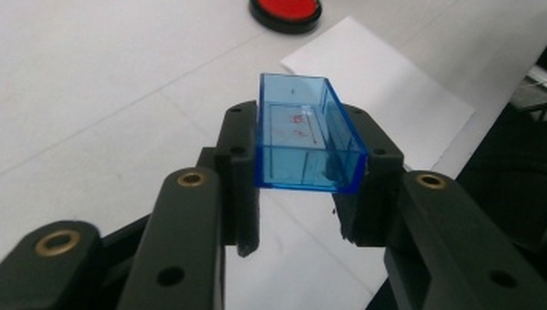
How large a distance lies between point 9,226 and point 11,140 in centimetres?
5.7

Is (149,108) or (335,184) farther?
(149,108)

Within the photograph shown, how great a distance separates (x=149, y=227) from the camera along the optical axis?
60mm

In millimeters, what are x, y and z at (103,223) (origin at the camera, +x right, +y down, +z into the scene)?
(-95, 38, 185)

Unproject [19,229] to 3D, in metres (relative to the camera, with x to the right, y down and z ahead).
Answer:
(-0.135, 0.040, 0.174)

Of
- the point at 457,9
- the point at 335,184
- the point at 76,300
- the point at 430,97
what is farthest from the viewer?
the point at 457,9

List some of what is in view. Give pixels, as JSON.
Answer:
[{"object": "clear blue cap", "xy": [308, 135]}]

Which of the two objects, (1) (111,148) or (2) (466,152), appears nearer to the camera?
(1) (111,148)

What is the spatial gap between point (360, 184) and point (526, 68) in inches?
14.66

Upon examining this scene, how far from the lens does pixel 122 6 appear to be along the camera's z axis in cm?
28.3

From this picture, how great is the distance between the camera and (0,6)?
25.6 centimetres

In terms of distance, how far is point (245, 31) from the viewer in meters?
0.295

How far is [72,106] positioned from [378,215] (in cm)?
21.4

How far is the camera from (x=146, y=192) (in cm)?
19.9

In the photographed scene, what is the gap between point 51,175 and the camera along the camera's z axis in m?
0.193

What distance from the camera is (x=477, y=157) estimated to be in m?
0.289

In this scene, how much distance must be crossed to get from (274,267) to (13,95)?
202 mm

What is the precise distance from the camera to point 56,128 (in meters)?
0.211
